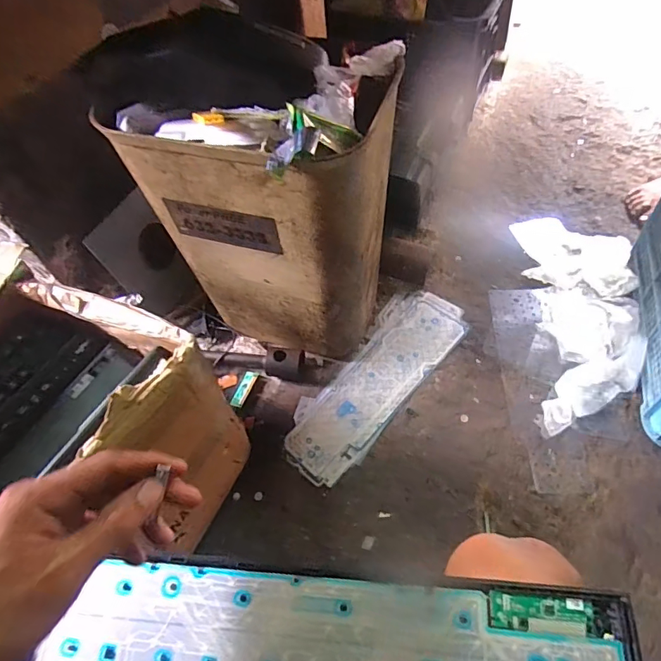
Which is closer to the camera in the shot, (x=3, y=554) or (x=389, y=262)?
(x=3, y=554)

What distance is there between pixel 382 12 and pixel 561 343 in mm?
884

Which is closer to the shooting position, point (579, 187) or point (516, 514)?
point (516, 514)

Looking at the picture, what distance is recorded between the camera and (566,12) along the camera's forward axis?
1589 mm

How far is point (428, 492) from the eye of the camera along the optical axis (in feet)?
2.646

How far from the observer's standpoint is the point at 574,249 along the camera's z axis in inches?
40.98

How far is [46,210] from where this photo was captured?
2.566 feet

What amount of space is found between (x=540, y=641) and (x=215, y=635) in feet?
0.716

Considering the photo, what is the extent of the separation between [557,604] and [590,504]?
0.542 m

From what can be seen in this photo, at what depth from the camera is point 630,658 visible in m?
0.286

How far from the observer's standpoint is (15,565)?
0.794ft

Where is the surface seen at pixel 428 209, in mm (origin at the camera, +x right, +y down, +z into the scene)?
(240, -296, 1129)

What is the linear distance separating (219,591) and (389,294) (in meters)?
0.760

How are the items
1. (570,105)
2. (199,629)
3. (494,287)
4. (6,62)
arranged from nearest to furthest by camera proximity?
1. (199,629)
2. (6,62)
3. (494,287)
4. (570,105)

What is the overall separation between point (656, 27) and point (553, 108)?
56.5 centimetres

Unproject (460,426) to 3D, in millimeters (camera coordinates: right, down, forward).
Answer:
(241, 177, 860)

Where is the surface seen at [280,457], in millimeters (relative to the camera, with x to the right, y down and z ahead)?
(-88, 227, 848)

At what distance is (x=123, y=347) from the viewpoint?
0.686 m

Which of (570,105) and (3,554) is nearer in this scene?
(3,554)

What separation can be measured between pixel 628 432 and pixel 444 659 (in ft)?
2.275

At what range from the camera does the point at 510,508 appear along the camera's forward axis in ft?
2.552

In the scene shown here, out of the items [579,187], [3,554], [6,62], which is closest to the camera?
[3,554]

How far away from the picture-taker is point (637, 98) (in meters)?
1.303
